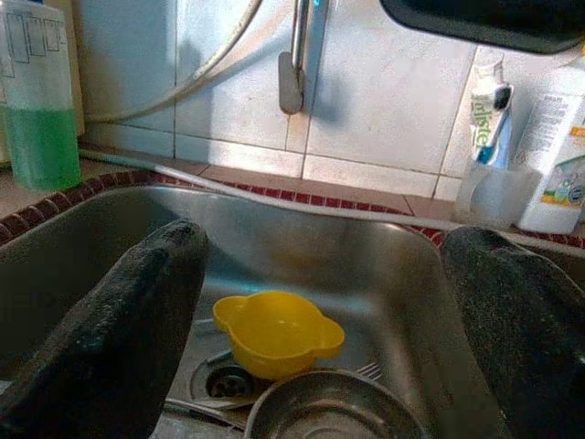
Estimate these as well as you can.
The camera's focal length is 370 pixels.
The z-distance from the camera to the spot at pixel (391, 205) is 48.1 cm.
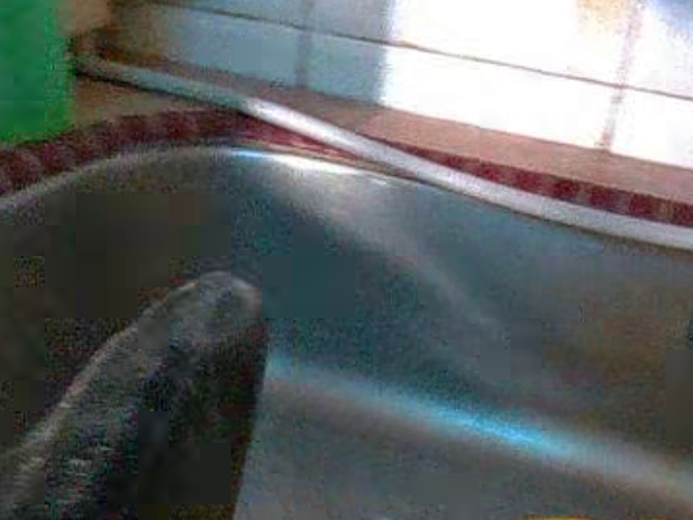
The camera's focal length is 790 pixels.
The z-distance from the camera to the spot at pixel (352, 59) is 46.6 cm.
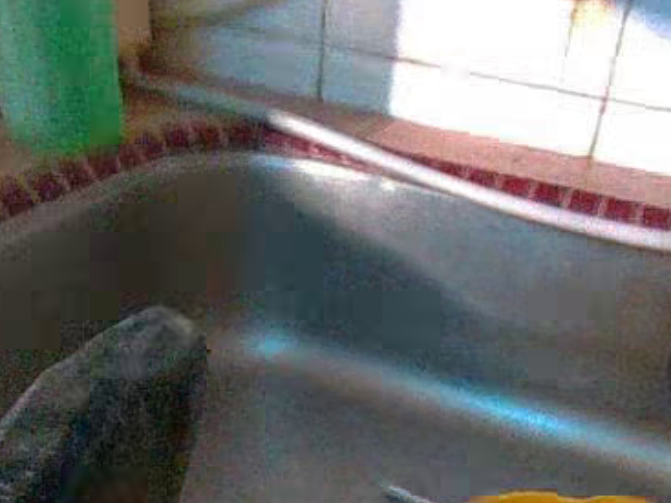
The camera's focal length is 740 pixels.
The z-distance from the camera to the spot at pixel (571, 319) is 39.7 cm.
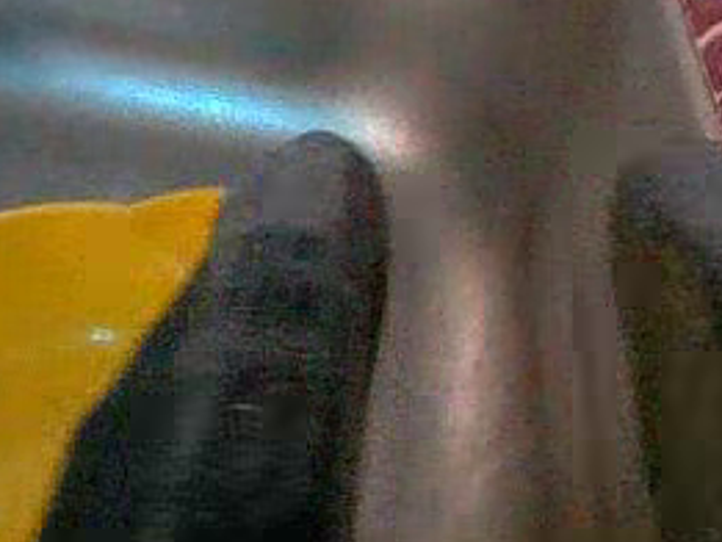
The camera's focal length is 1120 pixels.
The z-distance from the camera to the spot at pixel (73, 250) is 27.9 cm.
